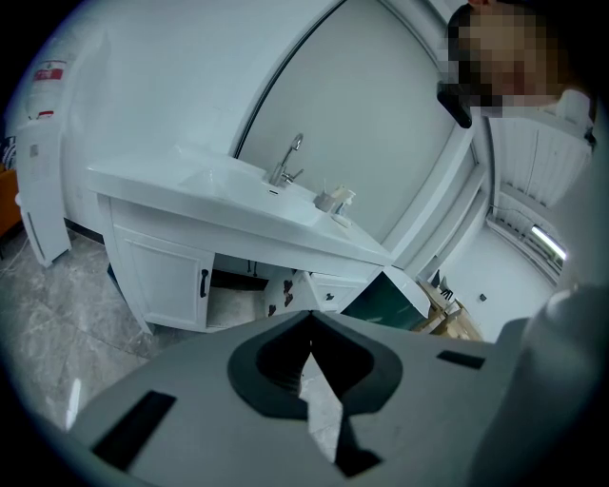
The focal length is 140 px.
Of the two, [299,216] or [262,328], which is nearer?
[262,328]

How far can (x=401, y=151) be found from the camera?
0.94 metres

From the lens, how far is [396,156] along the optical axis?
3.138 feet

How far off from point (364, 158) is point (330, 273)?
896 millimetres

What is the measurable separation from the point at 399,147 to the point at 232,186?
4.068 ft

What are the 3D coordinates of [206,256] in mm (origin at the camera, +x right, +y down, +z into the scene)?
(-257, 33, 318)

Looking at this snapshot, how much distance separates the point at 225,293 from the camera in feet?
2.22

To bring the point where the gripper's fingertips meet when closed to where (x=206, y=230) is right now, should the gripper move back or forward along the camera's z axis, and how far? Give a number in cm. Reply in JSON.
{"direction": "forward", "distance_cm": 16.9}

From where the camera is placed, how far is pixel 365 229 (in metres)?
1.31

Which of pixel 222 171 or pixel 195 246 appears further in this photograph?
pixel 222 171

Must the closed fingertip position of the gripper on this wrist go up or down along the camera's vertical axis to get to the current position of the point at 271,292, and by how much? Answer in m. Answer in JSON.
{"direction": "down", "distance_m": 0.196}

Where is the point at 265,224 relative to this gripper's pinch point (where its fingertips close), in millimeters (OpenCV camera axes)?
(-96, -94, 184)

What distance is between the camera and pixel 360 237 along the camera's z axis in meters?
0.66

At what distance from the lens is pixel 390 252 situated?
140.4cm

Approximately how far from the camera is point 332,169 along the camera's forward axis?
898 mm

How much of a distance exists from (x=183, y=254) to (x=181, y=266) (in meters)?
0.05

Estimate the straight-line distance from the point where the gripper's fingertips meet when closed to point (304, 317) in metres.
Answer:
0.02

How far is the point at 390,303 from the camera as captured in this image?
75.4 centimetres

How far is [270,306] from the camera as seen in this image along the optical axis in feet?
2.11

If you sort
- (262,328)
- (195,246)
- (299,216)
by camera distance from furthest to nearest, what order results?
(299,216) → (195,246) → (262,328)

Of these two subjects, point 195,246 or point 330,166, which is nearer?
point 195,246

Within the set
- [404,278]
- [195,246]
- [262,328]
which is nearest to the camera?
[262,328]

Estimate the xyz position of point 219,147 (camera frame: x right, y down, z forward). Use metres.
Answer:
(-0.411, -0.445, 0.531)

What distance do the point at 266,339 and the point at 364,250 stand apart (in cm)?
45.7

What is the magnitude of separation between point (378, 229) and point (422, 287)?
1.05 meters

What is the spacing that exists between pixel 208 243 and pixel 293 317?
307mm

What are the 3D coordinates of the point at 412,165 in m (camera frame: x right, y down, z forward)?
(0.953, -0.716, 1.040)
